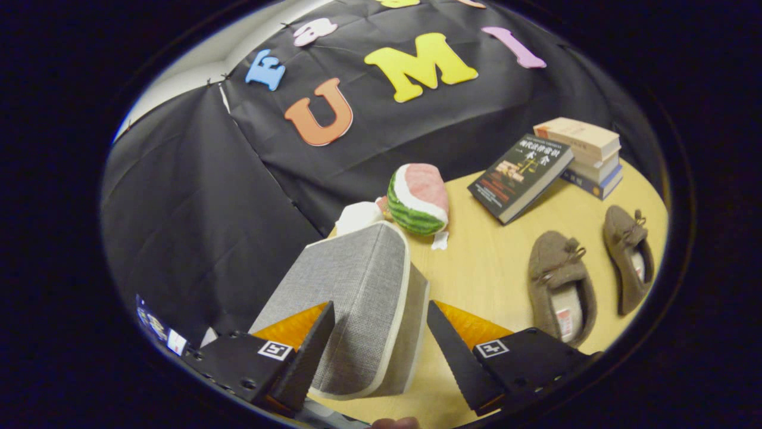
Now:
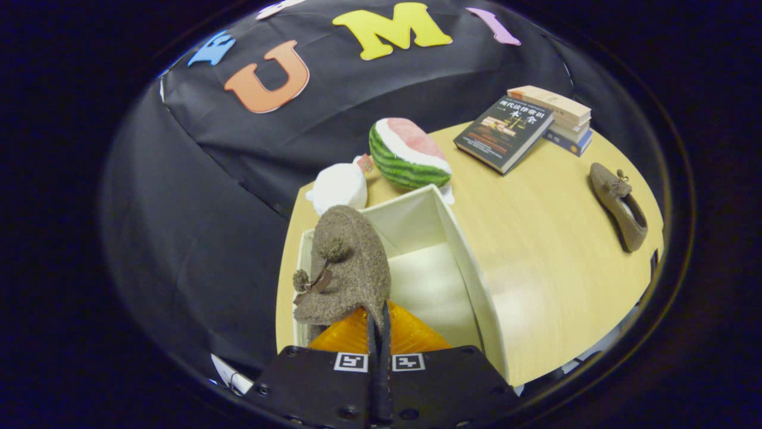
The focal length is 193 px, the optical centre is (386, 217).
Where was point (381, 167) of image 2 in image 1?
[390, 209]
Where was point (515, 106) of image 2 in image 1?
[533, 146]
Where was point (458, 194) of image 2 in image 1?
[452, 241]
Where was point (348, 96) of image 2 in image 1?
[386, 139]
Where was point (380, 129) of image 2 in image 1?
[398, 174]
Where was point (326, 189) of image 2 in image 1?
[347, 223]
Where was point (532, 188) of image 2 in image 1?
[530, 239]
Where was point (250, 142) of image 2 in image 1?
[304, 169]
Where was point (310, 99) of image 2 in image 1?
[354, 139]
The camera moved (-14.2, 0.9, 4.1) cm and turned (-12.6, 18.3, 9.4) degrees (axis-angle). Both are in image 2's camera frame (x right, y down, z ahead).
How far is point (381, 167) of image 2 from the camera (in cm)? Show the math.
Match in image 1: (390, 209)
Lens distortion: too large to triangulate
Depth ≈ 40.4 cm
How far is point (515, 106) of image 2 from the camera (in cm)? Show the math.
Match in image 1: (533, 146)
Lens distortion: too large to triangulate
Depth ≈ 33.9 cm
